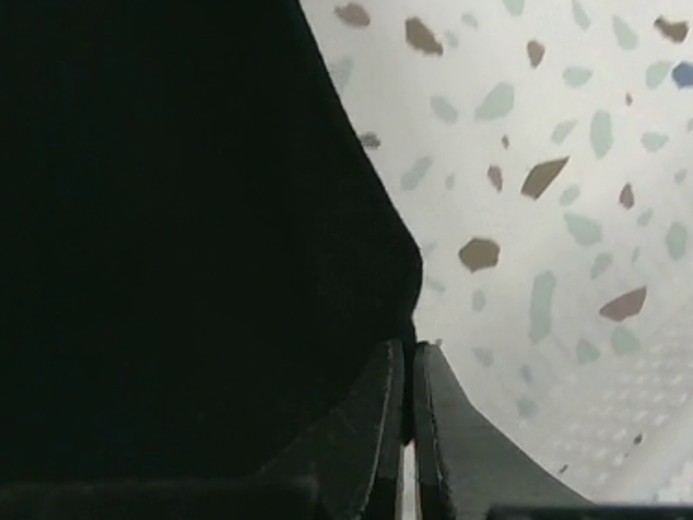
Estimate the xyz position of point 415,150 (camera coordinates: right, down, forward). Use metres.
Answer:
(0.028, -0.044, 0.293)

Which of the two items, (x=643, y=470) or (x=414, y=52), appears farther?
(x=414, y=52)

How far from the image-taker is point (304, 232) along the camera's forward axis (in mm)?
254

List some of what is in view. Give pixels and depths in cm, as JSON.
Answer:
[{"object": "shirt", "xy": [49, 154], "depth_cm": 24.1}]

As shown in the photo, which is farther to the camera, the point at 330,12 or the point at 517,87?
the point at 517,87

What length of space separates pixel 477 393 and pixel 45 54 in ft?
0.674

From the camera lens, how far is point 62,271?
0.785ft

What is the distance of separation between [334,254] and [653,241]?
0.165 metres

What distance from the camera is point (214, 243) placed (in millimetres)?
253

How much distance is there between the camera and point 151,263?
24.8 cm

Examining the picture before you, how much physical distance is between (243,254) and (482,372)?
11.8 centimetres

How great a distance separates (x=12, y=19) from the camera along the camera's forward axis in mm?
239

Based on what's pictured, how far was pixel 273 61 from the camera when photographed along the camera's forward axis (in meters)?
0.257

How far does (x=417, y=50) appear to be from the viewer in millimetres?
290

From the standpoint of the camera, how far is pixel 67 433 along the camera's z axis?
0.773 feet

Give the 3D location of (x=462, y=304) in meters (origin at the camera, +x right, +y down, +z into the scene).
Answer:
(0.049, 0.019, 0.303)

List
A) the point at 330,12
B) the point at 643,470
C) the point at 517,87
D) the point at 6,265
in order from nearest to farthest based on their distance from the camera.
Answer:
the point at 643,470
the point at 6,265
the point at 330,12
the point at 517,87

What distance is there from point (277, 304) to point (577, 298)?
142mm
